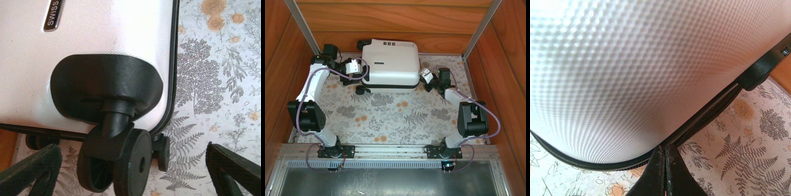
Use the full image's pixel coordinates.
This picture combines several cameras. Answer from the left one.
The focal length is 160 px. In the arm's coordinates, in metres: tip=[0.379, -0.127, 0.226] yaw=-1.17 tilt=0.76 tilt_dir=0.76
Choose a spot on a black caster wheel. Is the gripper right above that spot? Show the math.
Black caster wheel: pixel (126, 163)
Going straight down, the gripper lands at: (135, 152)
Offset right in the picture ≈ -0.004 m
Offset up in the picture ≈ -0.006 m
Picture right, in the arm's axes = (cos(yaw), sin(yaw)) = (cos(-1.17), sin(-1.17)) = (0.390, -0.921)
Picture up, in the arm's axes = (-sin(yaw), cos(yaw)) = (0.921, 0.390)
Move = offset right × picture right + offset up × picture up = -0.004 × (0.390, -0.921) + (-0.006) × (0.921, 0.390) = (-0.007, 0.001) m
Goal = tip + move = (0.379, -0.127) + (-0.007, 0.001) = (0.372, -0.126) m
Length of the move = √((-0.007)² + 0.001²) = 0.007 m
Lined up (within 0.02 m)? 0.007 < 0.02, so yes
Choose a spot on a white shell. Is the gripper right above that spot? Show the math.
White shell: pixel (105, 28)
Going straight down, the gripper lands at: (135, 152)
Offset right in the picture ≈ -0.017 m
Offset up in the picture ≈ 0.085 m
Picture right, in the arm's axes = (cos(yaw), sin(yaw)) = (cos(-1.17), sin(-1.17)) = (0.390, -0.921)
Picture up, in the arm's axes = (-sin(yaw), cos(yaw)) = (0.921, 0.390)
Move = offset right × picture right + offset up × picture up = -0.017 × (0.390, -0.921) + 0.085 × (0.921, 0.390) = (0.072, 0.049) m
Goal = tip + move = (0.379, -0.127) + (0.072, 0.049) = (0.451, -0.078) m
Length of the move = √(0.072² + 0.049²) = 0.087 m
Lined up (within 0.02 m)? 0.087 ≥ 0.02, so no
